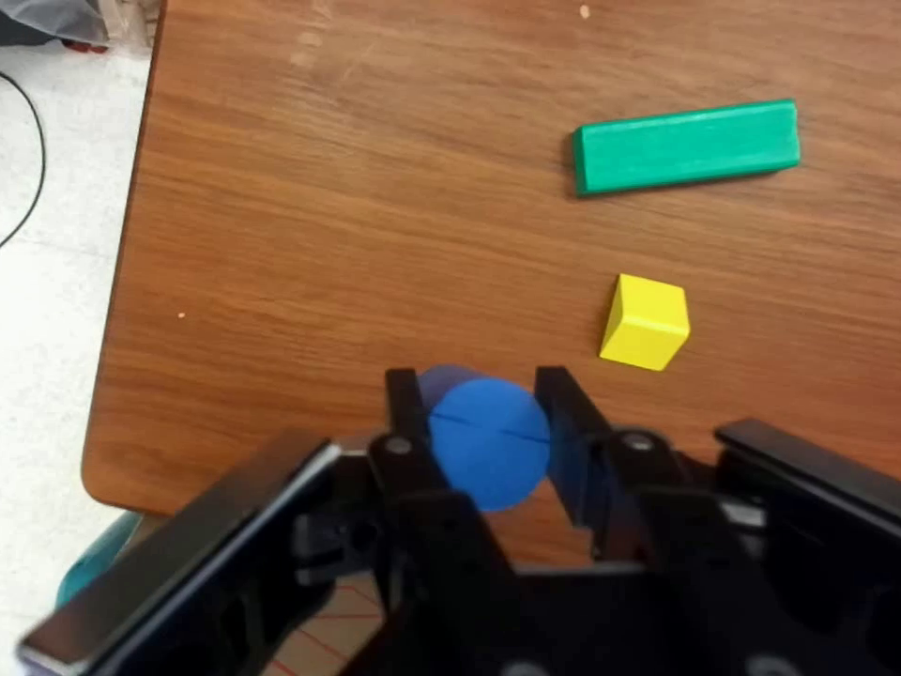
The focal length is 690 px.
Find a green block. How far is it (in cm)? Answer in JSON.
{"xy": [726, 142], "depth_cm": 29.6}
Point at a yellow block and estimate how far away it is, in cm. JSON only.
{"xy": [647, 331], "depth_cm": 29.8}
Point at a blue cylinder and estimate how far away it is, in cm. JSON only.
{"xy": [488, 425], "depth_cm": 15.8}
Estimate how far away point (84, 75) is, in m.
1.083
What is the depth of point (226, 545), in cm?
9.8
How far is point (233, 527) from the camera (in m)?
0.101
